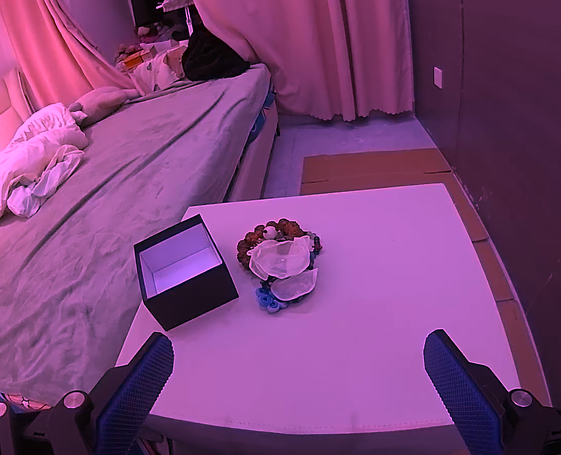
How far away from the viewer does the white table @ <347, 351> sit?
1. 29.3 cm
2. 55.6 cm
1
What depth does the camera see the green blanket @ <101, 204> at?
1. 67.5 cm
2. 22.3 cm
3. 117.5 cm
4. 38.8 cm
1
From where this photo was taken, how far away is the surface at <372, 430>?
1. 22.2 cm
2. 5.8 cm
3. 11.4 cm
1
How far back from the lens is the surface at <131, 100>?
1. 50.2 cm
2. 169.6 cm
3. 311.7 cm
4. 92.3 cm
2
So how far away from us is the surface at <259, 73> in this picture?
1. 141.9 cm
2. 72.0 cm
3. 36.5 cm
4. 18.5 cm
1
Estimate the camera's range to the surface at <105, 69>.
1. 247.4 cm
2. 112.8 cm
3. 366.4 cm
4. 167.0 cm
4
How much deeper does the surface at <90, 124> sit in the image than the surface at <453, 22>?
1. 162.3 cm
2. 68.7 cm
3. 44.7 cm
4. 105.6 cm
2
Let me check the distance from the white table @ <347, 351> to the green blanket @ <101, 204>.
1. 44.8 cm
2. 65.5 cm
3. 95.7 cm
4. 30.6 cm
2
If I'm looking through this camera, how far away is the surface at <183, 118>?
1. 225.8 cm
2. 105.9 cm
2
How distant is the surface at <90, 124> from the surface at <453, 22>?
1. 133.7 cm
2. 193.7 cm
2
